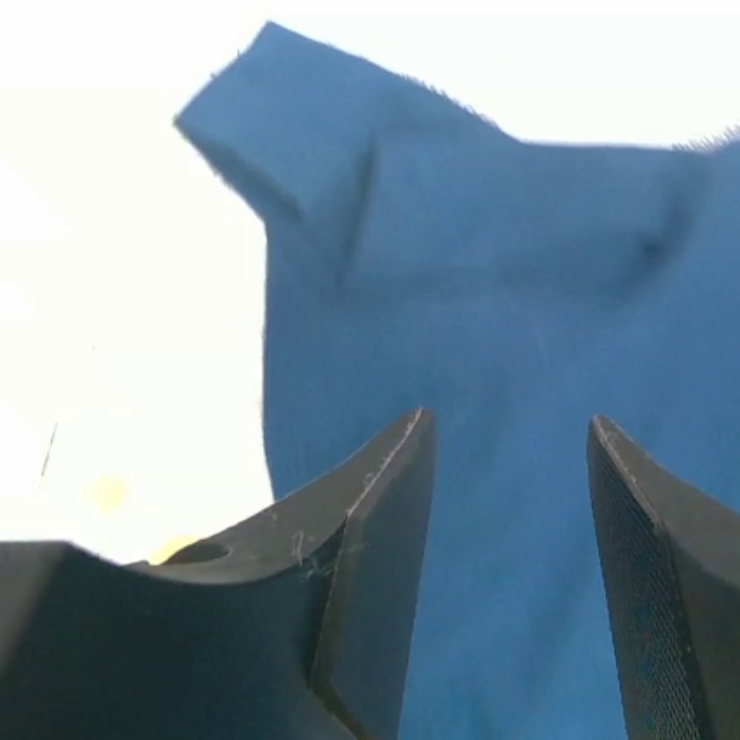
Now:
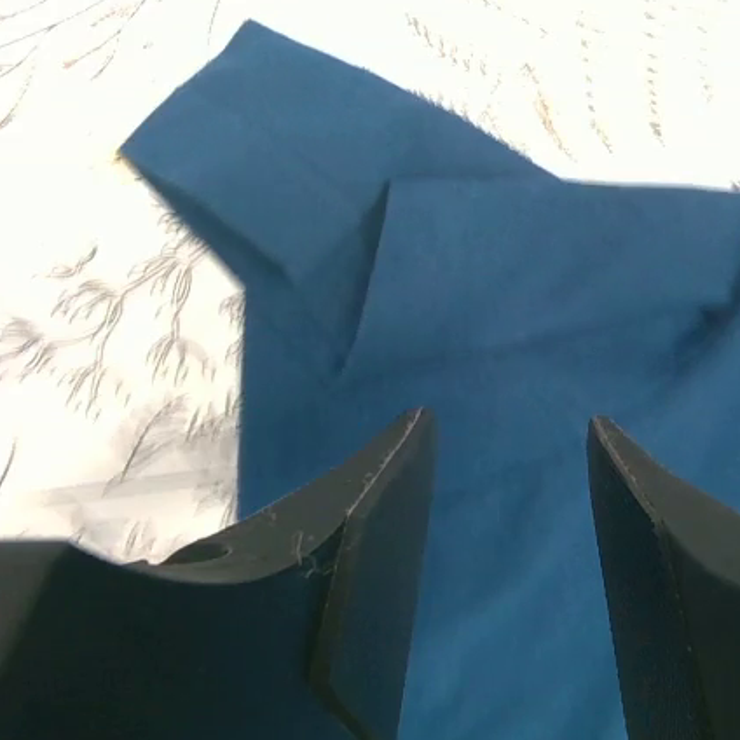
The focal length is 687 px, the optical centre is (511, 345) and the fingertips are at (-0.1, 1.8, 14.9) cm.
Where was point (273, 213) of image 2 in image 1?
[288, 164]
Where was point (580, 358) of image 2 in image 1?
[539, 281]
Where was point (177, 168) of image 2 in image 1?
[216, 131]
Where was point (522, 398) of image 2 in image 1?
[491, 313]
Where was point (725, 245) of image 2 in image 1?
[658, 191]
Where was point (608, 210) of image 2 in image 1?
[559, 163]
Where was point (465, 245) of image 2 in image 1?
[440, 190]
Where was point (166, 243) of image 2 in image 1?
[207, 189]
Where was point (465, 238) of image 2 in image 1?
[440, 185]
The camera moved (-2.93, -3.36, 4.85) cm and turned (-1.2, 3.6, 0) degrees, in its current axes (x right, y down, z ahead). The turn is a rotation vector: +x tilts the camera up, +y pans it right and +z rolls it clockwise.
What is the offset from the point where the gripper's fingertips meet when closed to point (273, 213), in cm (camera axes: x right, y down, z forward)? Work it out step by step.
Match in image 1: (288, 164)
Lens distortion: small
Corrected for the turn = (288, 164) rotated by (1.2, -3.6, 0) degrees = (238, 144)
Shift in y = 144 − 213 = -69 px
Pixels from centre = 144 − 345 = -201 px
Depth = (focal length × move down − pixels from centre × move ahead) ÷ shift = (687 × (-3.36) − (-201) × 4.85) ÷ (-69) = (-2308.32 − (-974.85)) ÷ (-69) = -1333.47 ÷ (-69) = 19.3 cm
Right of the camera = (x − centre x) × depth ÷ focal length = (273 − 511) × 19.3 ÷ 687 = -6.7 cm
Down from the camera = (y − centre y) × depth ÷ focal length = (213 − 345) × 19.3 ÷ 687 = -3.7 cm
From the fingertips = (right, down, depth) − fingertips = (-6.7, -3.7, 19.3) − (-0.1, 1.8, 14.9) = (-6.6, -5.5, 4.4) cm
Between the fingers? no
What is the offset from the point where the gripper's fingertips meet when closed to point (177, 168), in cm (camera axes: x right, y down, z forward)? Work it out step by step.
Match in image 1: (216, 131)
Lens distortion: small
Corrected for the turn = (216, 131) rotated by (1.2, -3.6, 0) degrees = (161, 108)
Shift in y = 108 − 168 = -60 px
Pixels from centre = 108 − 345 = -237 px
Depth = (focal length × move down − pixels from centre × move ahead) ÷ shift = (687 × (-3.36) − (-237) × 4.85) ÷ (-60) = (-2308.32 − (-1149.45)) ÷ (-60) = -1158.87 ÷ (-60) = 19.3 cm
Right of the camera = (x − centre x) × depth ÷ focal length = (177 − 511) × 19.3 ÷ 687 = -9.4 cm
Down from the camera = (y − centre y) × depth ÷ focal length = (168 − 345) × 19.3 ÷ 687 = -5.0 cm
From the fingertips = (right, down, depth) − fingertips = (-9.4, -5.0, 19.3) − (-0.1, 1.8, 14.9) = (-9.3, -6.8, 4.4) cm
Between the fingers? no
